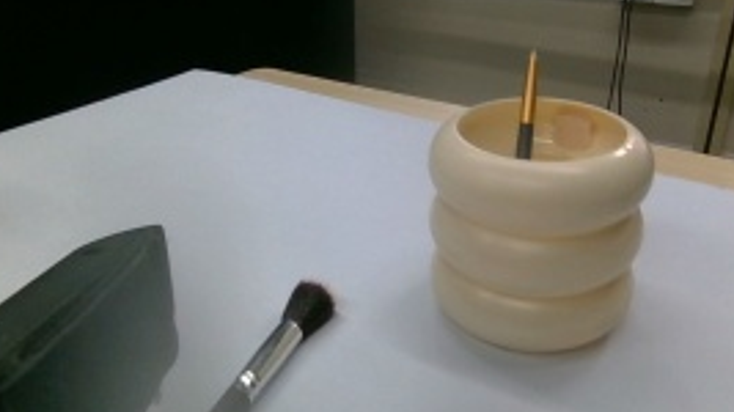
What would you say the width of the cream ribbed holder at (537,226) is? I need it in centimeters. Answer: approx. 9.5 cm
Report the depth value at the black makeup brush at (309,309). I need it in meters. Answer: approx. 0.301 m
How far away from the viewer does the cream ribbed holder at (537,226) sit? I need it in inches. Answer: approx. 9.7 in
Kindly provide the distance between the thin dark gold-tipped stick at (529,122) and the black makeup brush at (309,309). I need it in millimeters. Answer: approx. 144 mm
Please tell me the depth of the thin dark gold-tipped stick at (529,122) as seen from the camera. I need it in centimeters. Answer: approx. 29.6 cm
